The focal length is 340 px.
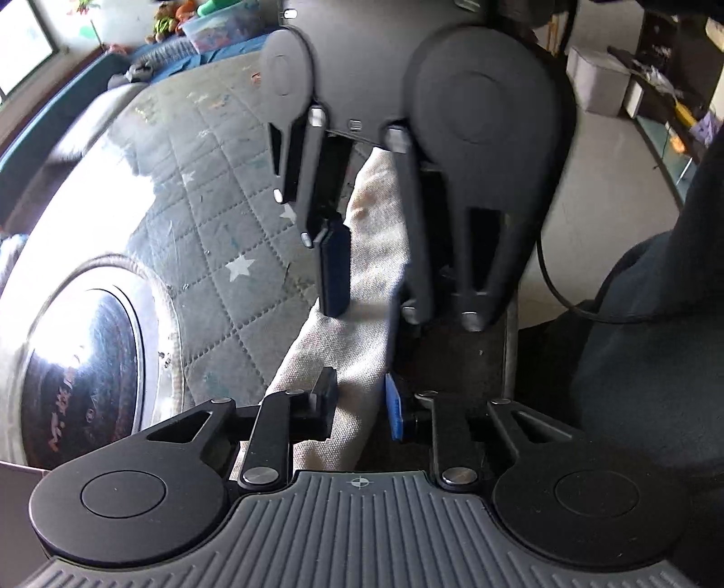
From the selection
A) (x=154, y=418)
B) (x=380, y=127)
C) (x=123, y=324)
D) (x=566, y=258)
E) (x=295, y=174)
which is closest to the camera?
(x=380, y=127)

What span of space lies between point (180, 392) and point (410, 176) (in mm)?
218

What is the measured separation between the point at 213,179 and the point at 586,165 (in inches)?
62.29

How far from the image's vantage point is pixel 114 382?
8.99 inches

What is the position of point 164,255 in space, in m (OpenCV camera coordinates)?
(-0.192, -0.040, 0.285)

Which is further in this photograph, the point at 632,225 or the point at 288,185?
the point at 632,225

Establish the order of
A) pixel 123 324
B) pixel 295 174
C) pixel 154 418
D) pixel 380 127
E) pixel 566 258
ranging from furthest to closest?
1. pixel 566 258
2. pixel 123 324
3. pixel 154 418
4. pixel 295 174
5. pixel 380 127

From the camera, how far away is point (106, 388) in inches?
8.92

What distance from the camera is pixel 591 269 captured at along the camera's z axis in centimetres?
100.7

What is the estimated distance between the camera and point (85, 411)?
21.7cm

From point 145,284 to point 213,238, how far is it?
0.083 metres

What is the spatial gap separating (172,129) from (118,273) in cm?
27.6

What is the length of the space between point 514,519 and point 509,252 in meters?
0.068

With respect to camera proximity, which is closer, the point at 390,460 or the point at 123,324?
the point at 390,460

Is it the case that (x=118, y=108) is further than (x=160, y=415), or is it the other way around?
(x=118, y=108)

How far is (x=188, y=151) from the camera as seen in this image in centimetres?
37.1

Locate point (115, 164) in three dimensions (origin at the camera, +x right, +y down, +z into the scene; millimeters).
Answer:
(-403, -214, 412)

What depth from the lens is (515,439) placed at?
70mm

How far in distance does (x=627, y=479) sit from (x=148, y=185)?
485 mm

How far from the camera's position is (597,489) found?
0.047 m

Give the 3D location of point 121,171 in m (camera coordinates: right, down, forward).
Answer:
(-0.368, -0.190, 0.394)

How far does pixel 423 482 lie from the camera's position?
0.059 meters

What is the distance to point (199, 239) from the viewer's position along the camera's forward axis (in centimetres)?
28.6
